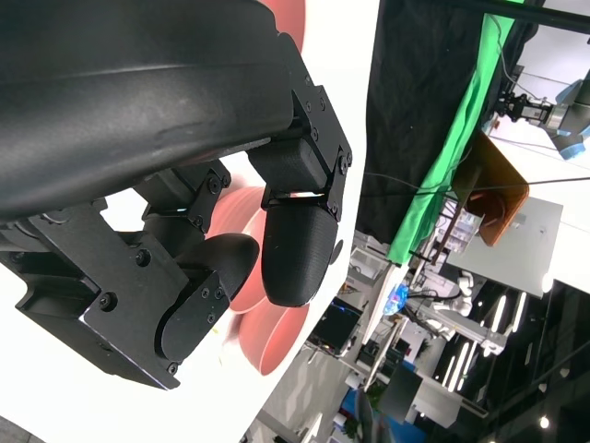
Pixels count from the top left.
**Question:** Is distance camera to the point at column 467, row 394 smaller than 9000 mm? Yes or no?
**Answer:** Yes.

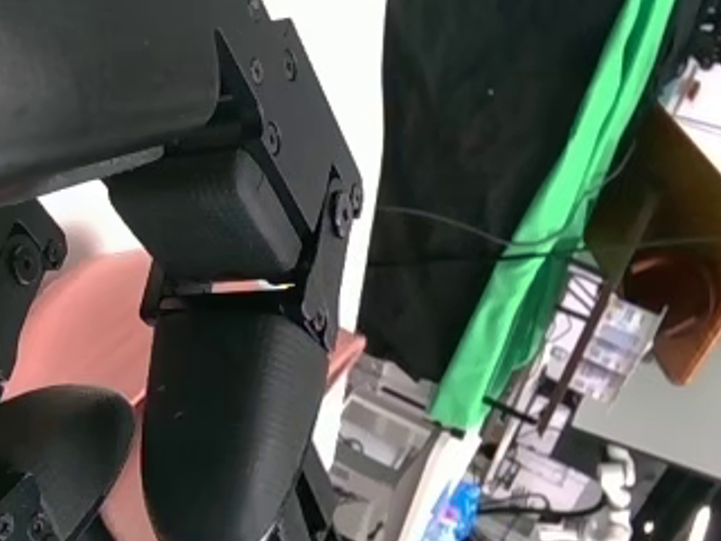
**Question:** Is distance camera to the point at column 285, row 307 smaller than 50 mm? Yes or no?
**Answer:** No.

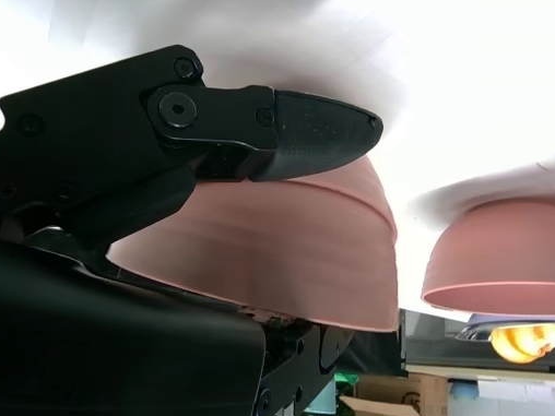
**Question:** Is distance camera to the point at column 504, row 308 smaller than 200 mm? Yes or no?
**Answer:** No.

